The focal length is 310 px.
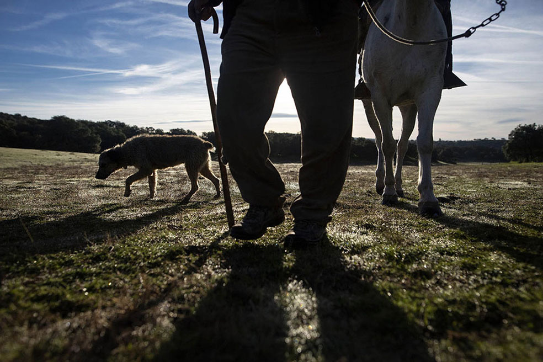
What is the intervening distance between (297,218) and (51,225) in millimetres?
2767

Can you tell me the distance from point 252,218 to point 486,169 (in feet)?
53.3

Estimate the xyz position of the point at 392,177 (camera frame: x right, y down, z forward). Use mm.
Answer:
(1723, -51, 4387)

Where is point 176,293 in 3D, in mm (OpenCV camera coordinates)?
(-450, 531, 1458)

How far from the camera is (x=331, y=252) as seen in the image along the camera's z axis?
208 centimetres

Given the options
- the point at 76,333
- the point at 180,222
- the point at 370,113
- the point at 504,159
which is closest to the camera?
the point at 76,333

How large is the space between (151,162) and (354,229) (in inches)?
215

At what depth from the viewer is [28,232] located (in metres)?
2.78

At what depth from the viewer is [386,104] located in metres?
3.97

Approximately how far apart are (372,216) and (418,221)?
1.58 ft

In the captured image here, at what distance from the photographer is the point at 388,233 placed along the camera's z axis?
2.59 m

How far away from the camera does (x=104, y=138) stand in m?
51.6

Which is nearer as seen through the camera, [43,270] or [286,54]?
[43,270]

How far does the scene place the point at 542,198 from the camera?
14.7ft

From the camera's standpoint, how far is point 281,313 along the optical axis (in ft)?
4.24

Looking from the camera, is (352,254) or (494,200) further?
(494,200)

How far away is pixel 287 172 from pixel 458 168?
10.6 meters

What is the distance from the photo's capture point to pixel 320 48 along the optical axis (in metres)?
2.25

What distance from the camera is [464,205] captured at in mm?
4145

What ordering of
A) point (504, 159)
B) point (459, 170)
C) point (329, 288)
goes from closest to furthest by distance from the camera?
point (329, 288), point (459, 170), point (504, 159)

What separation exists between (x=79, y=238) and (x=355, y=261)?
7.32 feet

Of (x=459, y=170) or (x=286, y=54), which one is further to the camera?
(x=459, y=170)

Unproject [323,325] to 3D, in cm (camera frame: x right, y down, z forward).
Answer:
(20, 56, 121)
